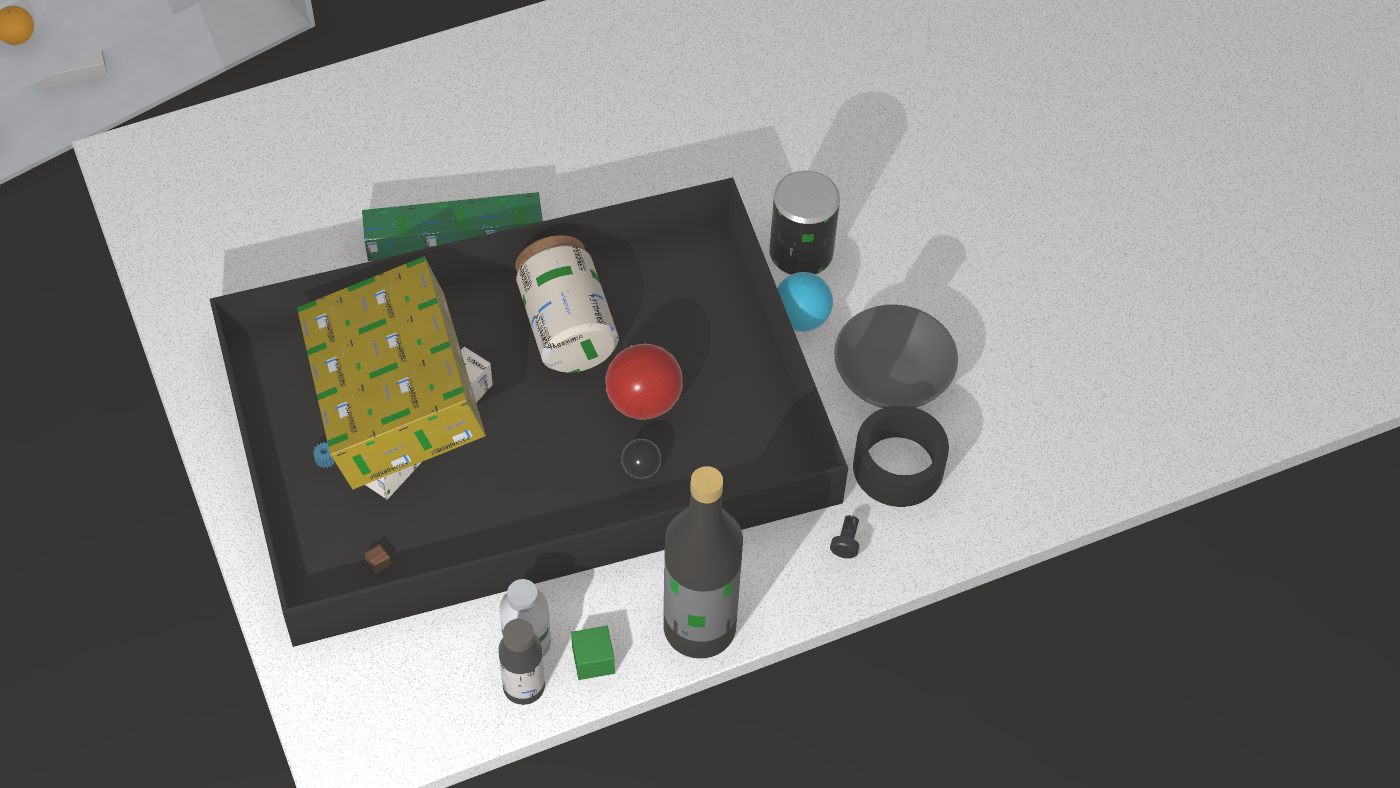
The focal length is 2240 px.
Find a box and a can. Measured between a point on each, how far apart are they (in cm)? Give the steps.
Box: pixel (389, 373), depth ≈ 234.4 cm
Can: pixel (804, 222), depth ≈ 248.4 cm
Difference across the image ≈ 47.1 cm
Depth difference = 248.4 - 234.4 = 14.0 cm
Straight-line distance = sqrt(difference across the image^2 + depth difference^2) = sqrt(47.1^2 + 14.0^2) = 49.1 cm
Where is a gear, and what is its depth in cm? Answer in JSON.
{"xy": [323, 455], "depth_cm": 241.0}
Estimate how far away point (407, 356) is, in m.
2.35
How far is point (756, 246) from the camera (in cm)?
250.4
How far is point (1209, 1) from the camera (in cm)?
281.5
